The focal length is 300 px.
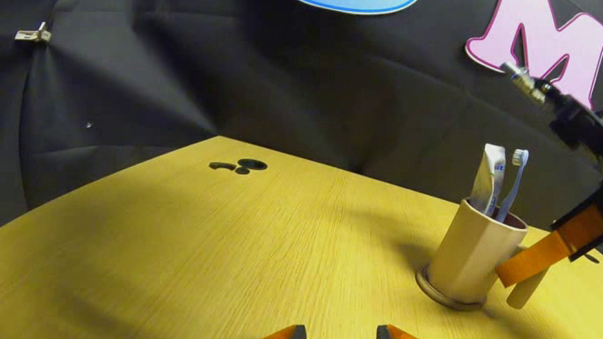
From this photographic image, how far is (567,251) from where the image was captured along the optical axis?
153 millimetres

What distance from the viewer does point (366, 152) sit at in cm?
58.9

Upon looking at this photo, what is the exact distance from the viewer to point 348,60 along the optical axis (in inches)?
19.76

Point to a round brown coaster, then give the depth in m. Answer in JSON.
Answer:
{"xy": [443, 299], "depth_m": 0.230}

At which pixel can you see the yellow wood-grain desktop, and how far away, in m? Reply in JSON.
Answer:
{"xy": [176, 275], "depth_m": 0.203}

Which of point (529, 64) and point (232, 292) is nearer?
point (232, 292)

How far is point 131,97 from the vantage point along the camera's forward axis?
537 mm

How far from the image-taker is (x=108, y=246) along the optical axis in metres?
0.210

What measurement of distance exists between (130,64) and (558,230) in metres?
0.746

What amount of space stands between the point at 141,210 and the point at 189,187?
8.8 centimetres

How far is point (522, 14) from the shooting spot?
380mm

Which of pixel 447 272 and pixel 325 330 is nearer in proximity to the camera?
pixel 325 330

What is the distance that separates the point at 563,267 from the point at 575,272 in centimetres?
3.8

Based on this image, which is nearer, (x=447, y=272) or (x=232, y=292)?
(x=232, y=292)

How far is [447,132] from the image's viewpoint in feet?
1.736

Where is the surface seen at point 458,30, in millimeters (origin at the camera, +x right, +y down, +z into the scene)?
(275, -308, 431)

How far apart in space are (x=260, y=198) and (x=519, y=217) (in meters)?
0.635

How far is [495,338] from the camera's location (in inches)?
7.02

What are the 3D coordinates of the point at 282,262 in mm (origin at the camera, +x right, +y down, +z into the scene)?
(-19, 96, 255)
